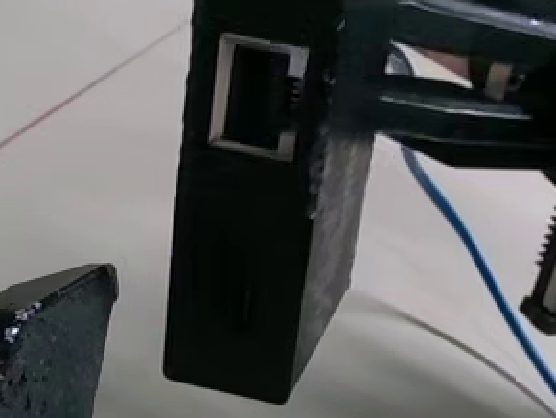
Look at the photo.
### depth from camera for the box at [263, 209]
10.7cm.

### What is the depth value of the surface at [507, 363]?
34.0cm.

